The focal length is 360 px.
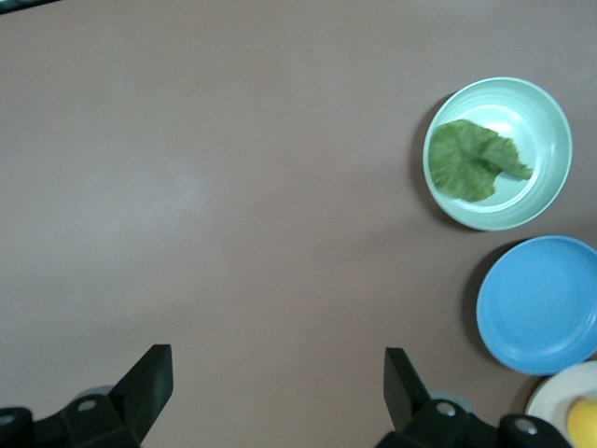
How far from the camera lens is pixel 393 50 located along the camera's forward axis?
0.481 metres

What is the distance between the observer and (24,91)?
1.561 feet

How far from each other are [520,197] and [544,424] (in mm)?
477

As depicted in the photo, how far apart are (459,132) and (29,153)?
0.580 m

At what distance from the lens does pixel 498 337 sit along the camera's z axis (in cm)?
51.1

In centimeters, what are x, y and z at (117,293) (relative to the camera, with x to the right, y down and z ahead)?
(-26.0, 9.2, 50.8)

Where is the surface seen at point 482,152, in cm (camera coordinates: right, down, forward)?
(24.1, -10.0, 47.9)

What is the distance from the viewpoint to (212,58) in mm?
477

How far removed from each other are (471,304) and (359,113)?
1.040ft

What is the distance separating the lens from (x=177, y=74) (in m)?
0.478

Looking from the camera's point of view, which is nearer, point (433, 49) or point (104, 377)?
point (433, 49)

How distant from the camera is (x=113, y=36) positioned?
0.471 m

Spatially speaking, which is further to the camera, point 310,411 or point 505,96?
point 310,411

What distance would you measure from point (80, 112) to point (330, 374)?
0.503m

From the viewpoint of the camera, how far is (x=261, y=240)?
1.655ft

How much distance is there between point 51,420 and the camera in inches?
4.28
